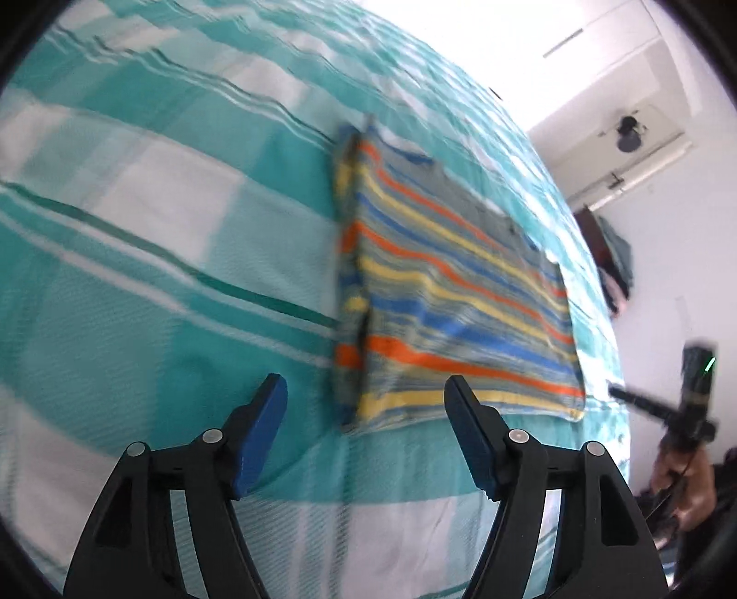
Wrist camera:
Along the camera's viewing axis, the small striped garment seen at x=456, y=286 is 0.217 m out.
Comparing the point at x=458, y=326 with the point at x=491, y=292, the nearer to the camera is the point at x=458, y=326.
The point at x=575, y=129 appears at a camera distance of 1.751 m.
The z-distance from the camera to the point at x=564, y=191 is 2.211 m.
